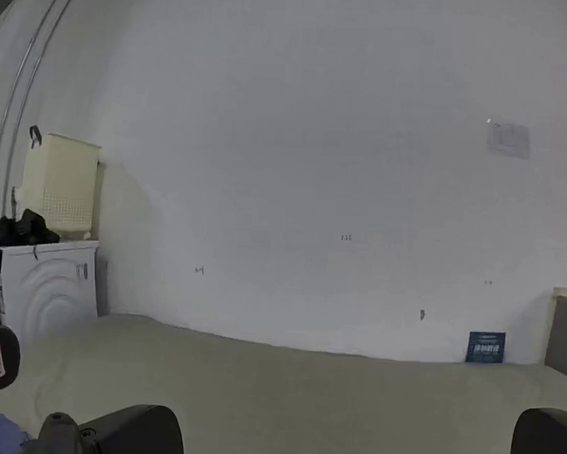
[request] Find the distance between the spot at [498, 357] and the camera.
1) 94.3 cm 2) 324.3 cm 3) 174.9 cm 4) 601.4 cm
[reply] 1
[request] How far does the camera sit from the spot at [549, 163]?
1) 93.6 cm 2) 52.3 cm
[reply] 1
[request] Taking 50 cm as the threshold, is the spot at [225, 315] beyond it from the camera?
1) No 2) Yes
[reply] 2
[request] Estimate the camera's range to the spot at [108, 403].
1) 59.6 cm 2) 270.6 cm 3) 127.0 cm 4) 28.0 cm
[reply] 1
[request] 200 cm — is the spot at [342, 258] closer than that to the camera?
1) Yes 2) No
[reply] 1
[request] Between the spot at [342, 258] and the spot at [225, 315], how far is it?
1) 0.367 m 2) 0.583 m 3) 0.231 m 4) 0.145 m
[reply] 2
